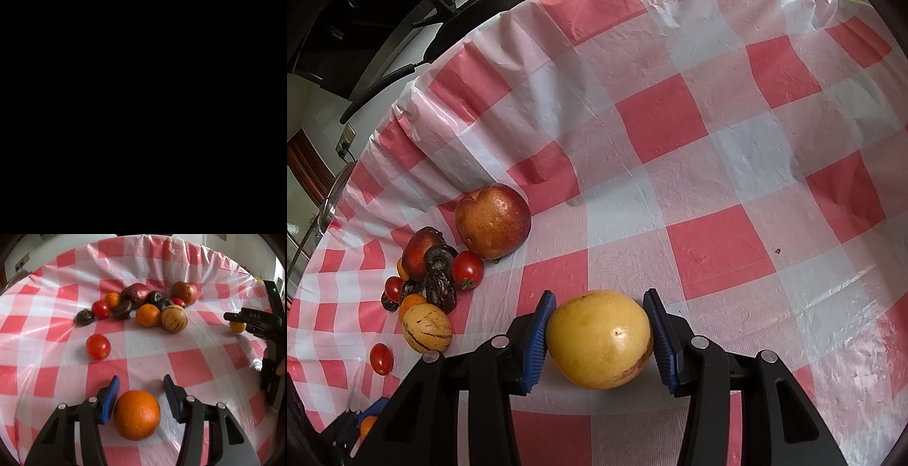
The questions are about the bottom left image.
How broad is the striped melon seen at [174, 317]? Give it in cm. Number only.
4.5
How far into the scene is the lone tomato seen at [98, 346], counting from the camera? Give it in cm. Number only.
13.7
